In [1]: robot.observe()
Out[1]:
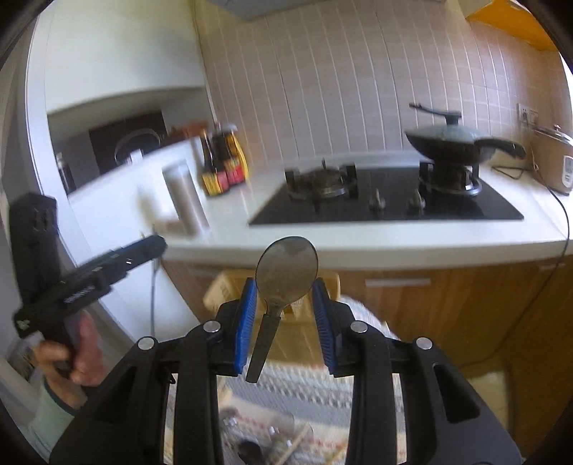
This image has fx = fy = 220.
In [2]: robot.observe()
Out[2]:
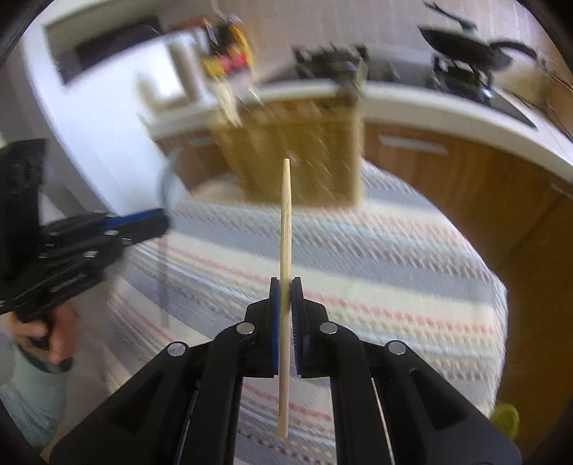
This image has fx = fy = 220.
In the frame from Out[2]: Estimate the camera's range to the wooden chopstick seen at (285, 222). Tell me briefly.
It's roughly 138mm from the lens.
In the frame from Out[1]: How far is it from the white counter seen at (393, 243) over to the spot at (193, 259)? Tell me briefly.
Roughly 482mm in a straight line.
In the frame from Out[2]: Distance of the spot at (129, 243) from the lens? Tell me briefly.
Roughly 124mm from the viewpoint.
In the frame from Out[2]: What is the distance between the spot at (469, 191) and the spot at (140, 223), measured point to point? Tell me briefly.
Just about 597mm.
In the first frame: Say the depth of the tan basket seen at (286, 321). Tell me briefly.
Around 250mm.
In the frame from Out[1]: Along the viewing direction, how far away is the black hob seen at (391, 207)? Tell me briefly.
Roughly 480mm from the viewpoint.
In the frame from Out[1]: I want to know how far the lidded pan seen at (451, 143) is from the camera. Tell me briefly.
389mm, roughly.
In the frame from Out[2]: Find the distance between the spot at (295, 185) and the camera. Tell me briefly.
It's 288mm away.
